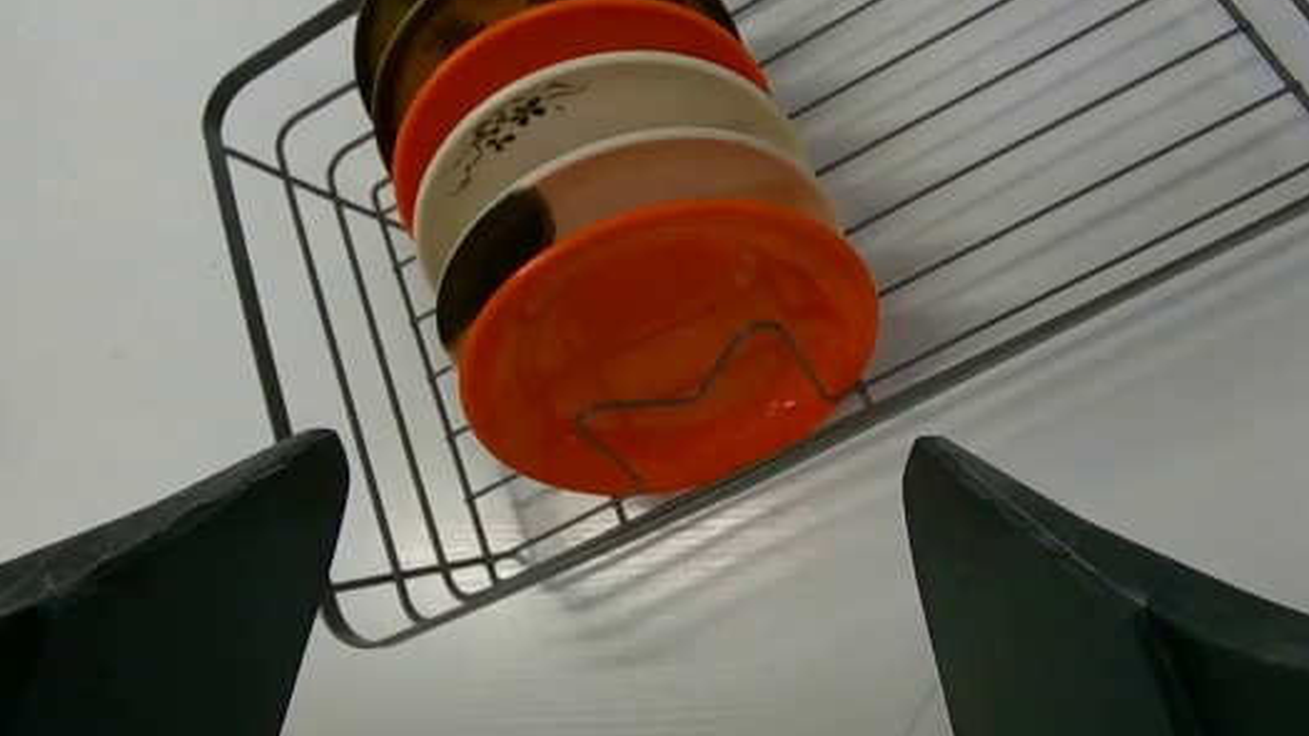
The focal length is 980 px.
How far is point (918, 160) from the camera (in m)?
0.414
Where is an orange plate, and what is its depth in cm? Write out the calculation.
Position in the image: (627, 313)
Opposite edges: (475, 429), (860, 264)
Apparent size = sqrt((860 - 475)^2 + (429 - 264)^2) = 419 px
Actual size ≈ 14.3 cm
Distance = focal length * actual size / apparent size = 980 * 14.3 / 419 = 33.4 cm
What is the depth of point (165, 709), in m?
0.097
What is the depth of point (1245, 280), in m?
0.362
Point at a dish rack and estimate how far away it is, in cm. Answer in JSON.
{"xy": [1080, 41], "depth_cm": 40.5}
